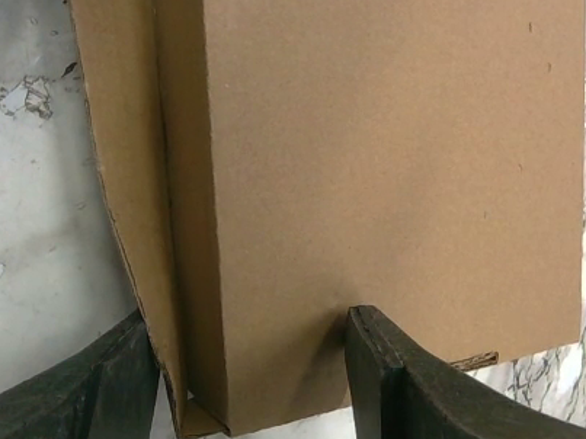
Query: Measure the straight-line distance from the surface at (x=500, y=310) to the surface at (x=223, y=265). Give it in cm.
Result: about 9.3 cm
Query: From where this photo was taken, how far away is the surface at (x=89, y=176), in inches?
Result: about 5.8 in
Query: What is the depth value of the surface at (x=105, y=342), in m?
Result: about 0.112 m
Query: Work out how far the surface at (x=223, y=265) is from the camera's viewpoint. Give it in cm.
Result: about 13.2 cm
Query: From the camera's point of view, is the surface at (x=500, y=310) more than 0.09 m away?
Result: yep
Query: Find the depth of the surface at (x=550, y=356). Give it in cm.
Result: about 23.7 cm
